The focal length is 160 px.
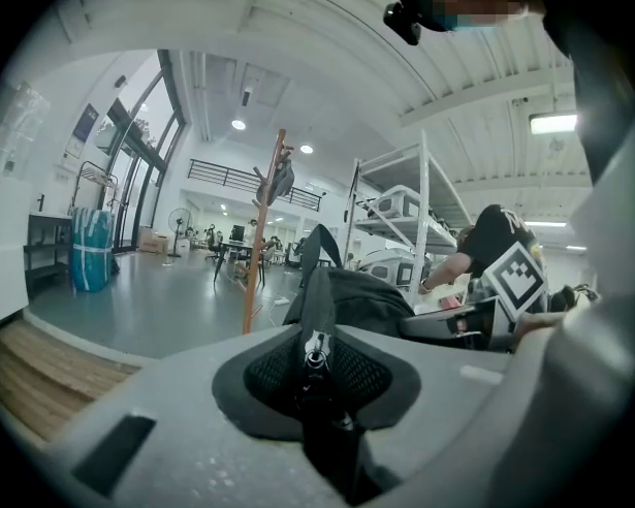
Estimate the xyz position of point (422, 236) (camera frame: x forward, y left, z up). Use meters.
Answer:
(0.700, -0.531, 0.083)

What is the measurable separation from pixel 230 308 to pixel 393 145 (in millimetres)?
2946

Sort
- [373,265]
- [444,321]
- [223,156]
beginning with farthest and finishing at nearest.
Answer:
[223,156] > [373,265] > [444,321]

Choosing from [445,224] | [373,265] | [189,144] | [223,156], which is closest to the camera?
[373,265]

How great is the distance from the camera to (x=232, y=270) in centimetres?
371.6

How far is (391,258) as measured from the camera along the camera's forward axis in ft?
3.022

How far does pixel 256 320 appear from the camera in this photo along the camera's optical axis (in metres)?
1.628

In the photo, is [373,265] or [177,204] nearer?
[373,265]

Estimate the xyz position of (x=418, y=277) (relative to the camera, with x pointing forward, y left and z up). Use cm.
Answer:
(69.9, -50.4, -11.8)

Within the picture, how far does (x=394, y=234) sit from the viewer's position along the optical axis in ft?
4.611

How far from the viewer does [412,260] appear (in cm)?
98.9

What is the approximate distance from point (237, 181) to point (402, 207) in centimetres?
627.6

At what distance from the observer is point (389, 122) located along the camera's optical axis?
137.5 centimetres

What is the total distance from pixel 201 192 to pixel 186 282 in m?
4.215

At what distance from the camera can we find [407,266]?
37.65 inches

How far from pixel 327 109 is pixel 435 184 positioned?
435.8 centimetres

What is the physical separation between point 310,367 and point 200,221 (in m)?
6.821

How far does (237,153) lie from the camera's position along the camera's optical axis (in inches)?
199.20

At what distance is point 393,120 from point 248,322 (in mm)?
2324

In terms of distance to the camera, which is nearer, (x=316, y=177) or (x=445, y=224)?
(x=445, y=224)

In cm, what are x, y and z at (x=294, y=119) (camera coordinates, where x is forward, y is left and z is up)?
(390.7, 68.8, 422.0)

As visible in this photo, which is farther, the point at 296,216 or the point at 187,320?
the point at 296,216

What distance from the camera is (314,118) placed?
379.5cm
